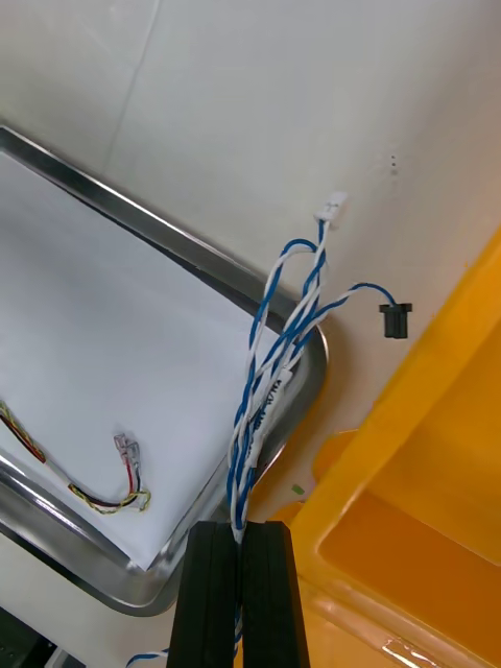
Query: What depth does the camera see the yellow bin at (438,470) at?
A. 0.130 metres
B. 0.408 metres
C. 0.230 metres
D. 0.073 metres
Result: C
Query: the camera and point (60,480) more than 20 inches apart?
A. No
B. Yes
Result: A
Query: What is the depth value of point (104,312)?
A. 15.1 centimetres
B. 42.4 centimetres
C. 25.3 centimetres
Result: C
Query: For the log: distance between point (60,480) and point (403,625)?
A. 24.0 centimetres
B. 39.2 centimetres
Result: A
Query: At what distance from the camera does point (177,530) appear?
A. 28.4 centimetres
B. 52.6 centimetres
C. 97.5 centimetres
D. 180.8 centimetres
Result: A
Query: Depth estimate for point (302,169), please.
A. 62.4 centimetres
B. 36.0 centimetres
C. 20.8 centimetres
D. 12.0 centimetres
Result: C
